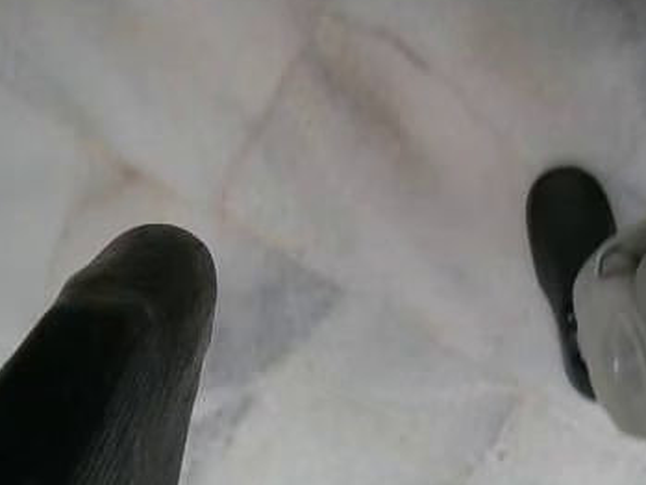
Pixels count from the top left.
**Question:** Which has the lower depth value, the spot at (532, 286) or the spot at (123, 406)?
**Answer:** the spot at (123, 406)

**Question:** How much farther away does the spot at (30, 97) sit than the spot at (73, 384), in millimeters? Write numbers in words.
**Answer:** six hundred twelve millimetres

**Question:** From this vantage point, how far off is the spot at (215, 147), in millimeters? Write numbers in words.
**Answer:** six hundred forty-seven millimetres

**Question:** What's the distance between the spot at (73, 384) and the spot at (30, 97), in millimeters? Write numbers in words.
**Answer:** six hundred sixty-nine millimetres

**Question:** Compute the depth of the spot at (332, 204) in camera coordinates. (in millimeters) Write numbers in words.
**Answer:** six hundred thirty millimetres

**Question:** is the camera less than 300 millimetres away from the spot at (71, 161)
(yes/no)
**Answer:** no

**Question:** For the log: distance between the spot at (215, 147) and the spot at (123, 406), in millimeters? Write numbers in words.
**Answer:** five hundred eighty-eight millimetres

